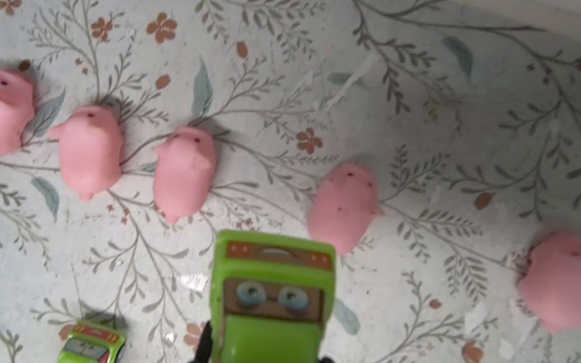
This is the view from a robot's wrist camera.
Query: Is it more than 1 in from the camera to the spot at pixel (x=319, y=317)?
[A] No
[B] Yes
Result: [B]
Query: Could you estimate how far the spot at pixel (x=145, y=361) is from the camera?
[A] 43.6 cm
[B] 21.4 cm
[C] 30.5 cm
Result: [B]
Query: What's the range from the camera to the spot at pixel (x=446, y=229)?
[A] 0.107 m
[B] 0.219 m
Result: [B]
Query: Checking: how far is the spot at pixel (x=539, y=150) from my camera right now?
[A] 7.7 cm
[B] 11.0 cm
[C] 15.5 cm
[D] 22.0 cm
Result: [D]
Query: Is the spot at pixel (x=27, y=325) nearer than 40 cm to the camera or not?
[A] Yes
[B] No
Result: [A]
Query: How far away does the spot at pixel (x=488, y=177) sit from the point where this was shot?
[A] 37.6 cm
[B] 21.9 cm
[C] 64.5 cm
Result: [B]
